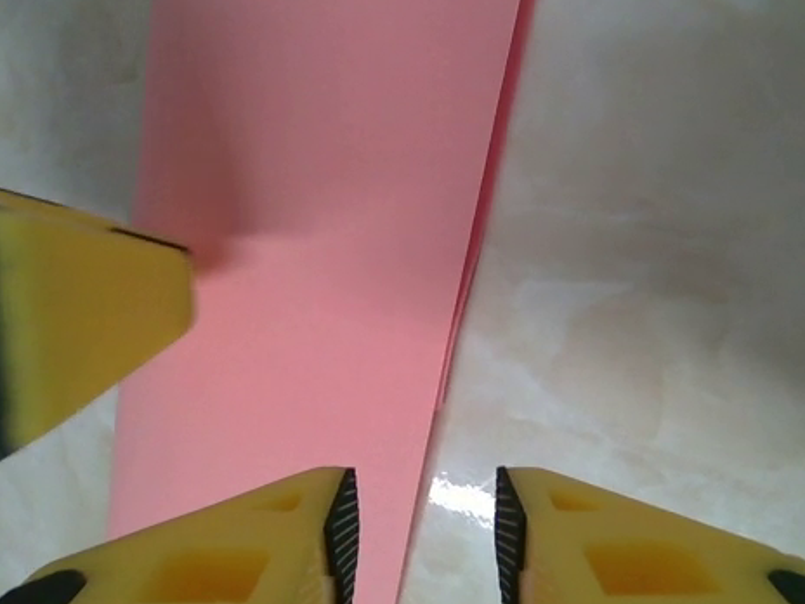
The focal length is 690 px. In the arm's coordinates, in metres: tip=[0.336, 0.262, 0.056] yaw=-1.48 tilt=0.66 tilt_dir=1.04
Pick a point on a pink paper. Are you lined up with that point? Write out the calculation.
Pink paper: at (337, 39)
Spot straight below the gripper: (552, 407)
Offset right in the image ≈ -0.049 m
Offset up in the image ≈ 0.075 m
Image right, in the arm's axes = (cos(yaw), sin(yaw)) = (cos(-1.48), sin(-1.48)) = (0.091, -0.996)
Image up, in the arm's axes = (-sin(yaw), cos(yaw)) = (0.996, 0.091)
Move = offset right × image right + offset up × image up = -0.049 × (0.091, -0.996) + 0.075 × (0.996, 0.091) = (0.070, 0.056) m
Target = tip + move = (0.336, 0.262) + (0.070, 0.056) = (0.406, 0.318) m
Distance to move = √(0.070² + 0.056²) = 0.090 m
Lined up (within 0.02 m)? 0.090 ≥ 0.02, so no
